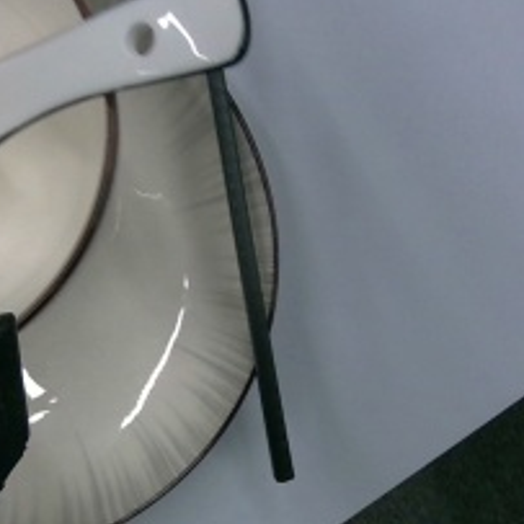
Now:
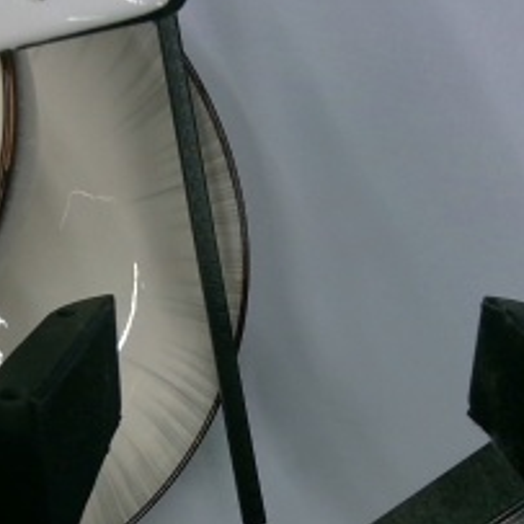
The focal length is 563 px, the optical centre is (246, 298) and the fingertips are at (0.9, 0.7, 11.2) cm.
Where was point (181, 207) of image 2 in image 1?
[223, 211]
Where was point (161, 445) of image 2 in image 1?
[205, 414]
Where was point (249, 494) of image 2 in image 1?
[279, 450]
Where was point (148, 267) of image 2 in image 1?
[195, 265]
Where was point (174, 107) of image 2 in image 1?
[219, 131]
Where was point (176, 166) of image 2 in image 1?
[220, 178]
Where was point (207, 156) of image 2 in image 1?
[245, 170]
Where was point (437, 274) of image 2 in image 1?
[438, 272]
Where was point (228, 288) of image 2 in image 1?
[261, 279]
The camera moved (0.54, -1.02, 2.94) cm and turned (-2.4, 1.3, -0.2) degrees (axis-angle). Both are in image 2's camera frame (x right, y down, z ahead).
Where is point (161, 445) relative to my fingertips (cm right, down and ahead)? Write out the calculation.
Match in image 1: (205, 414)
Lens distortion: small
Without the rotation = (205, 414) rotated by (2.4, -1.3, 0.2) degrees = (192, 390)
Disparity in y = 390 - 445 = -55 px
Pixels from centre = 390 - 298 = 92 px
Depth = (focal length * move down - pixels from centre * move ahead) / disparity = (563 * (-1.02) - 92 * 2.94) / (-55) = (-574.26 - 270.48) / (-55) = -844.74 / (-55) = 15.4 cm
Right of the camera = (x - centre x) * depth / focal length = (161 - 246) * 15.4 / 563 = -2.3 cm
Down from the camera = (y - centre y) * depth / focal length = (445 - 298) * 15.4 / 563 = 4.0 cm
Offset = (right, down, depth) - fingertips = (-2.3, 4.0, 15.4) - (0.9, 0.7, 11.2) = (-3.2, 3.3, 4.2) cm
If I closed now, would that point be between the fingertips? no
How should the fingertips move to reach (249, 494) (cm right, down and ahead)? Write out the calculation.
Match in image 1: (279, 450)
Lens distortion: small
Without the rotation = (279, 450) rotated by (2.4, -1.3, 0.2) degrees = (265, 425)
Disparity in y = 425 - 494 = -69 px
Pixels from centre = 425 - 298 = 127 px
Depth = (focal length * move down - pixels from centre * move ahead) / disparity = (563 * (-1.02) - 127 * 2.94) / (-69) = (-574.26 - 373.38) / (-69) = -947.64 / (-69) = 13.7 cm
Right of the camera = (x - centre x) * depth / focal length = (249 - 246) * 13.7 / 563 = 0.1 cm
Down from the camera = (y - centre y) * depth / focal length = (494 - 298) * 13.7 / 563 = 4.8 cm
Offset = (right, down, depth) - fingertips = (0.1, 4.8, 13.7) - (0.9, 0.7, 11.2) = (-0.8, 4.1, 2.5) cm
If I closed now, would that point be between the fingertips? no
